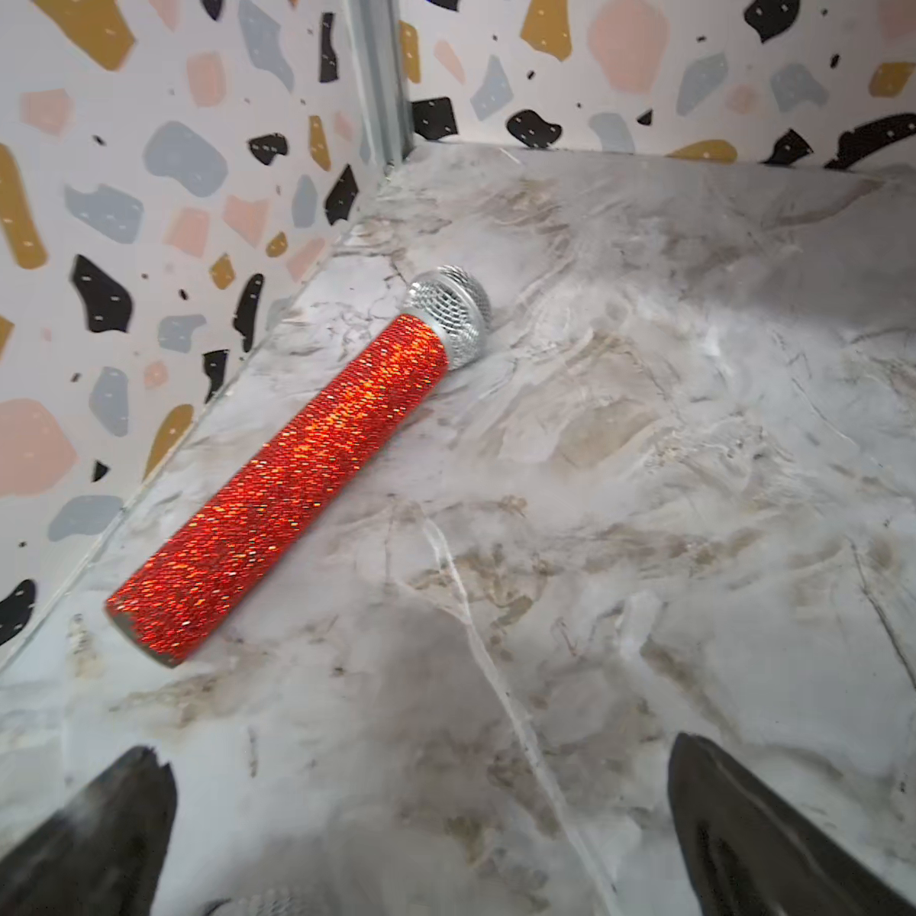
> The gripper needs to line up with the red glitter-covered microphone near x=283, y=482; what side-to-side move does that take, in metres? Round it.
0.06m to the left
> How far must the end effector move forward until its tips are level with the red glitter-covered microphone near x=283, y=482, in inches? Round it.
about 5in
